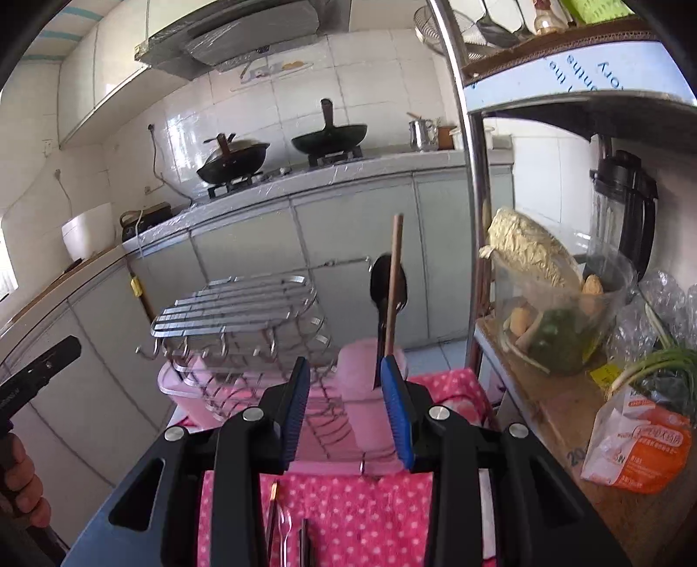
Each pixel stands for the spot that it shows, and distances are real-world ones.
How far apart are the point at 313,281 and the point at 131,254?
0.80 meters

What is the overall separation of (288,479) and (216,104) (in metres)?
1.61

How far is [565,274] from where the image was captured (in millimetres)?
290

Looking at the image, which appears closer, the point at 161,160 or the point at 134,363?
the point at 134,363

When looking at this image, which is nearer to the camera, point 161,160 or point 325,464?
point 325,464

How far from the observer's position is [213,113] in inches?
41.93

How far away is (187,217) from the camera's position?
0.80 meters

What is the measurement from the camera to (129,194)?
1203 mm

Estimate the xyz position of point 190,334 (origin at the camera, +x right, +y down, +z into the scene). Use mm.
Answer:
(-124, 30, 185)

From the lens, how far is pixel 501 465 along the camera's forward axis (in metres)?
0.06

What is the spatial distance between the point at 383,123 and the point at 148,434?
179.8cm

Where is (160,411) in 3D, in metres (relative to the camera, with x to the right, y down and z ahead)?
(-0.826, 0.509, 0.900)

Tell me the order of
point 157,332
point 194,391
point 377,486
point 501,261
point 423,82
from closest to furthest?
point 157,332 < point 194,391 < point 377,486 < point 501,261 < point 423,82

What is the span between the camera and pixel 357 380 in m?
0.21

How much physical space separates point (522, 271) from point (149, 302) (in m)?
1.29

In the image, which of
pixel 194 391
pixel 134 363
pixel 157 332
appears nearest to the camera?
pixel 157 332

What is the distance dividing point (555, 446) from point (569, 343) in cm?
14.1

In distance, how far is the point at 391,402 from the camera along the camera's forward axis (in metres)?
0.10

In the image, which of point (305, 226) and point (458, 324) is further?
point (458, 324)

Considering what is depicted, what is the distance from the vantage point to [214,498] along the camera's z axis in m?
0.04

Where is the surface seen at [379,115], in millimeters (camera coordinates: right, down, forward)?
(162, -913, 1130)

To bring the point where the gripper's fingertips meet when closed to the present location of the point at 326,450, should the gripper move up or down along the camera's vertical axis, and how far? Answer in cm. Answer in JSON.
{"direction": "down", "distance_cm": 14.2}

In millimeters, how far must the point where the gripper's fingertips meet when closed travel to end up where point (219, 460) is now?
83

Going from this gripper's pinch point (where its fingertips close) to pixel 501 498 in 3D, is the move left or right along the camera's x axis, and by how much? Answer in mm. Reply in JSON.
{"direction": "right", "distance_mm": 41}

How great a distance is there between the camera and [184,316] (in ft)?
0.68

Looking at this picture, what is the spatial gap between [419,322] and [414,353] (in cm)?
16.4

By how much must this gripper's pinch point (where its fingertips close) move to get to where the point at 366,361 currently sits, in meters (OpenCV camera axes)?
(0.016, 0.020, 0.097)
